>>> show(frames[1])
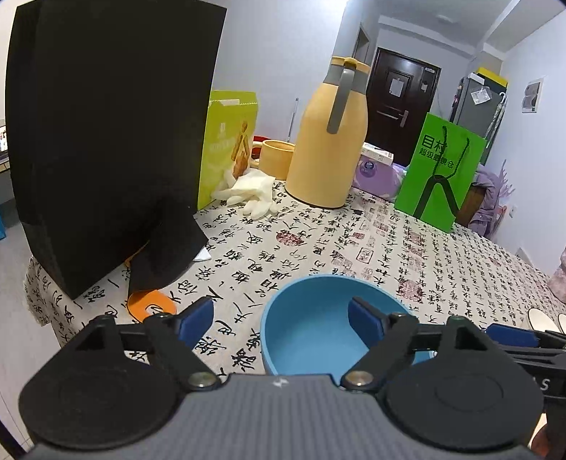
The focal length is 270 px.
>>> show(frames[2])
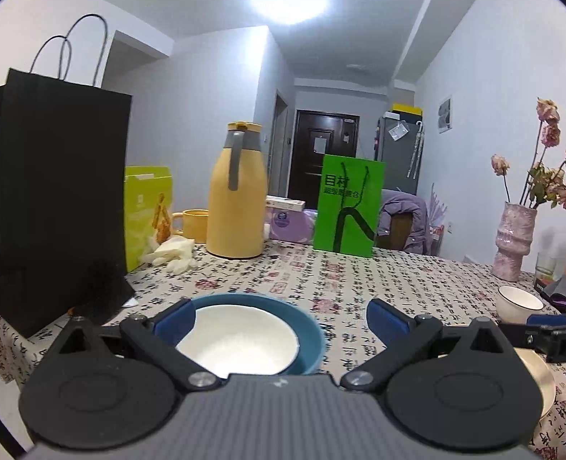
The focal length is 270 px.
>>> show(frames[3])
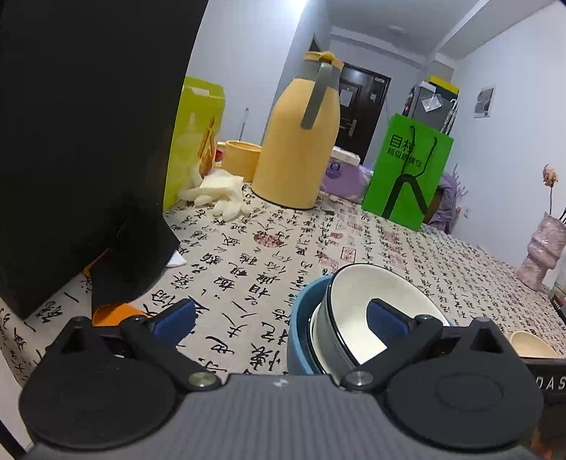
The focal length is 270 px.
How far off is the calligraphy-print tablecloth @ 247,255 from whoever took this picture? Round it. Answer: Roughly 33 centimeters.
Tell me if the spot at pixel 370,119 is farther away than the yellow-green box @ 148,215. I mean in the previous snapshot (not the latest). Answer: yes
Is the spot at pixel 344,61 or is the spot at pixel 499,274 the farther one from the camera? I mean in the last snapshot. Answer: Probably the spot at pixel 344,61.
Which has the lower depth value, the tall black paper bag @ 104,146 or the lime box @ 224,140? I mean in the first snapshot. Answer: the tall black paper bag
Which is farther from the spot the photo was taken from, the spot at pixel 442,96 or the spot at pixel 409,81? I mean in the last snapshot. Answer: The spot at pixel 409,81 is more distant.
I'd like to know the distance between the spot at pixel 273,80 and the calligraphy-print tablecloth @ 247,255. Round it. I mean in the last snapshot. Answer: They're about 271 centimeters apart.
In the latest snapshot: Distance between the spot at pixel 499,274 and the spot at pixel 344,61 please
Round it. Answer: Looks like 471 centimeters.
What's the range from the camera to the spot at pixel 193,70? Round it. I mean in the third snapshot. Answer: The spot at pixel 193,70 sits about 262 centimeters away.
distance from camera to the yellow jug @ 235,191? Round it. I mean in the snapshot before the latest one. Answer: About 57 centimeters.
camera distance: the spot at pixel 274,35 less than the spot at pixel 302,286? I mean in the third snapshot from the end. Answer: no
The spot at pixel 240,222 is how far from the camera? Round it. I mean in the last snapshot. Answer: 40 centimeters or so.
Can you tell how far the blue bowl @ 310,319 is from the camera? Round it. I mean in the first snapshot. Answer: 25 centimeters or so.
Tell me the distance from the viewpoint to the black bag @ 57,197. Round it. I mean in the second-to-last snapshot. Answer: Roughly 26 centimeters from the viewpoint.
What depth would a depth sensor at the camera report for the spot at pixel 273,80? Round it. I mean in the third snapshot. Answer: 252 centimeters.
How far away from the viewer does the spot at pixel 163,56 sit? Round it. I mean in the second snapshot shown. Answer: Roughly 280 centimeters.
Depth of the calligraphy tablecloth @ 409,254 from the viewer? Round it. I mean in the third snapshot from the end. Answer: The camera is 47 centimeters from the calligraphy tablecloth @ 409,254.
